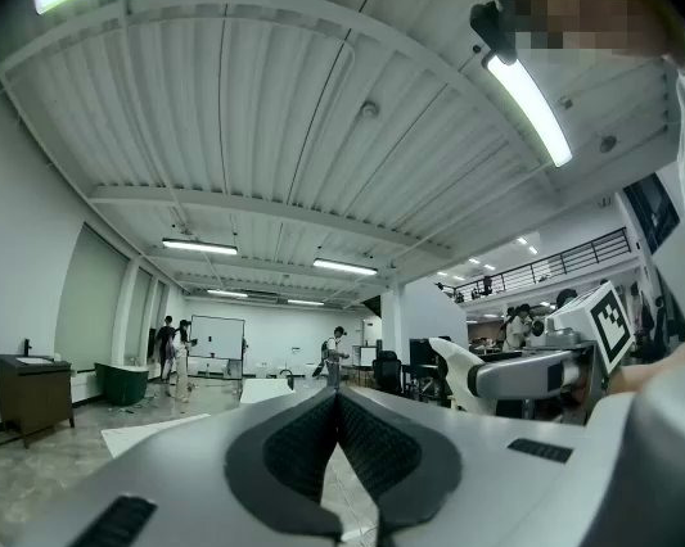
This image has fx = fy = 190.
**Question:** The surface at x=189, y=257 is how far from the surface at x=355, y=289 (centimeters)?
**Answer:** about 412.6 cm

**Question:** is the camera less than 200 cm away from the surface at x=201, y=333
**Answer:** no

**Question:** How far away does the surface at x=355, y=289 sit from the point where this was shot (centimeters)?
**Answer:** about 534.6 cm

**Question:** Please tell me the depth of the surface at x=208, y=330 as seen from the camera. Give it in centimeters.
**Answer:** about 371.5 cm

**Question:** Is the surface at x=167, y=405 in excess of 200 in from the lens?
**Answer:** no

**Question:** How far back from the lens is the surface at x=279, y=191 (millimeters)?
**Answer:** about 2202 mm

